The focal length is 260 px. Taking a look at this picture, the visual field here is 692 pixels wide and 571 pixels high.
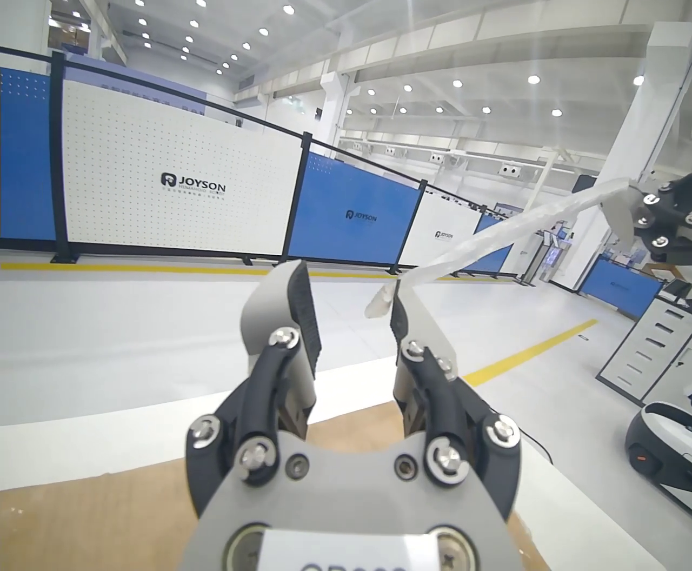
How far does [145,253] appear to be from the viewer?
69.89 inches

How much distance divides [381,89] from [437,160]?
2.870m

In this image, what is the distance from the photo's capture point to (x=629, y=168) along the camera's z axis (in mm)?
4699

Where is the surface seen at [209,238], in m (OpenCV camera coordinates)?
(-1.105, -0.366, 1.958)

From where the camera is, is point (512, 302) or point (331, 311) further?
point (512, 302)

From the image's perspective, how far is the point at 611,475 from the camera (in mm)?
1245

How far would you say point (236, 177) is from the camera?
185.7 cm

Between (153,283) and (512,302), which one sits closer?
(153,283)

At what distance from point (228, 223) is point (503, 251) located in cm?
438.3

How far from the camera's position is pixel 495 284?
4.429m

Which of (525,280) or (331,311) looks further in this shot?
(525,280)

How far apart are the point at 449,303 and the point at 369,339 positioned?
1570 millimetres

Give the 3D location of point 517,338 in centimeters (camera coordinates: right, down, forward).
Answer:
(166.4, 54.2, 258.7)

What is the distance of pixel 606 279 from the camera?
537.7 centimetres

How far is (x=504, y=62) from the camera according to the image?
572.2 cm

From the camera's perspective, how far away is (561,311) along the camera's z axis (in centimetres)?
394.7

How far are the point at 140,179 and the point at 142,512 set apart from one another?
2.042 m

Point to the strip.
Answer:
(514, 230)
